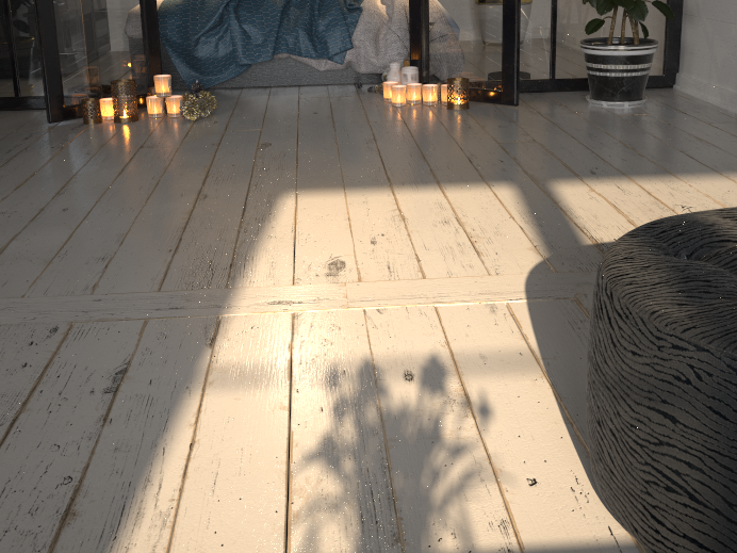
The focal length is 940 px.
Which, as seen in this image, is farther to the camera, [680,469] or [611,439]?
[611,439]

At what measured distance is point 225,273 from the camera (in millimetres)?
2328

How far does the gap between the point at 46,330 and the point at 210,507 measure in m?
0.80

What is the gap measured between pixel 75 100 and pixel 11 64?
533 mm

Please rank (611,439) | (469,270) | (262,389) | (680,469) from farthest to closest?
(469,270) → (262,389) → (611,439) → (680,469)

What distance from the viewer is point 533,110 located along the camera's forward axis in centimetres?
433

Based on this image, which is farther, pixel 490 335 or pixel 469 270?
pixel 469 270

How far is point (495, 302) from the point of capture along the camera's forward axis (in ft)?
6.91

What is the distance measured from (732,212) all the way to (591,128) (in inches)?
95.8

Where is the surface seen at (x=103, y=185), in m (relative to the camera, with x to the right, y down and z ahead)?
(-0.90, -0.31, 3.19)

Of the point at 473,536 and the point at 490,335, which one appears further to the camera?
the point at 490,335

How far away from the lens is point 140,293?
2.21 meters

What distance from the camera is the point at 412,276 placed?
2279mm

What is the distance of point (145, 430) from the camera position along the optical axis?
161 cm

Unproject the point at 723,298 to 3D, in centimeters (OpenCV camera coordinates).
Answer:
(45, 3, 120)

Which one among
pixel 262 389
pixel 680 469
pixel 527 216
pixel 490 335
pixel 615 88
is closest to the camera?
pixel 680 469

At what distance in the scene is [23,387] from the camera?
177 centimetres

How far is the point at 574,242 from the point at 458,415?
1.00m

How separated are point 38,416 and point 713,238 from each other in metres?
1.16

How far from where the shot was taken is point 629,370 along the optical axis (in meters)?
1.20

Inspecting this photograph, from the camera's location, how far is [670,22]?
4728 mm

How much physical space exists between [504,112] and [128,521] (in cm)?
328

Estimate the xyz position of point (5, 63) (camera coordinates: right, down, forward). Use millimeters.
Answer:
(-1792, -1051, 4591)
